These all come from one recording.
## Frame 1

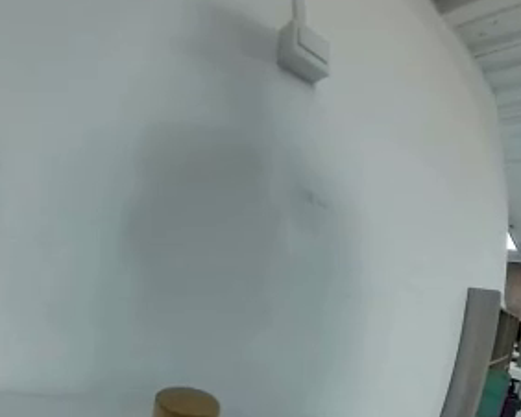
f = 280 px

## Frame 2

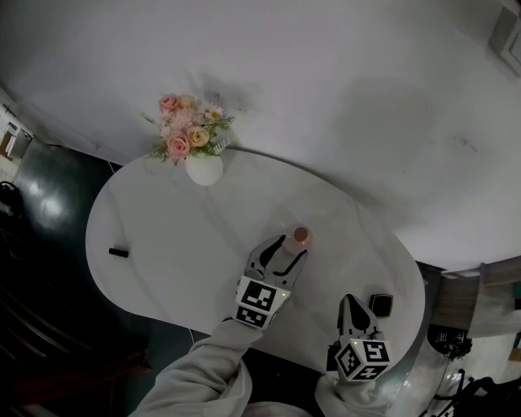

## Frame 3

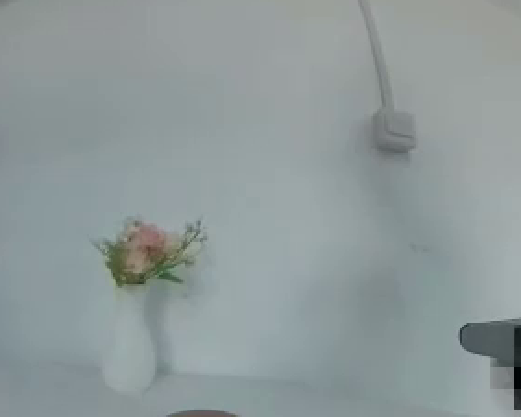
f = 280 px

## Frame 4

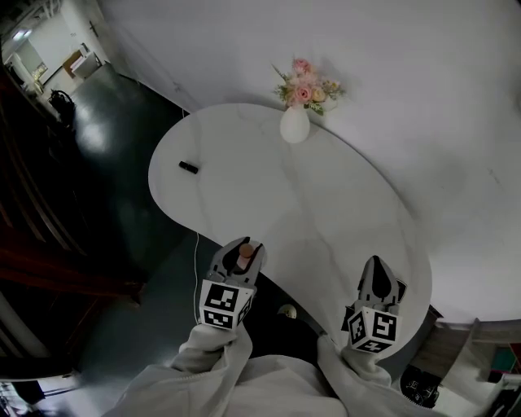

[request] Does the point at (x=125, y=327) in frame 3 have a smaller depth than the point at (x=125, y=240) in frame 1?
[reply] no
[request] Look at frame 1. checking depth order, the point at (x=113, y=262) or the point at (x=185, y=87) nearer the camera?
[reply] the point at (x=113, y=262)
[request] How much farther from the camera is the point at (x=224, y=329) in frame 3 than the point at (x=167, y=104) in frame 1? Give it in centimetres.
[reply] 18.4 cm
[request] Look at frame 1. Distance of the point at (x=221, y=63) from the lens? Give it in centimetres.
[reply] 42.4 cm
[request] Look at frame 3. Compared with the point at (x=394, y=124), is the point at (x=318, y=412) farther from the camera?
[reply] no
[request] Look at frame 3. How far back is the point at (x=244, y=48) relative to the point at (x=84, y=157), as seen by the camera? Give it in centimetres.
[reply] 10.1 cm
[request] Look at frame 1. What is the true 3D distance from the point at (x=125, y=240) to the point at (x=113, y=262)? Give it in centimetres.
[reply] 2.9 cm
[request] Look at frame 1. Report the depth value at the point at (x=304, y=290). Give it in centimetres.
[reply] 44.7 cm
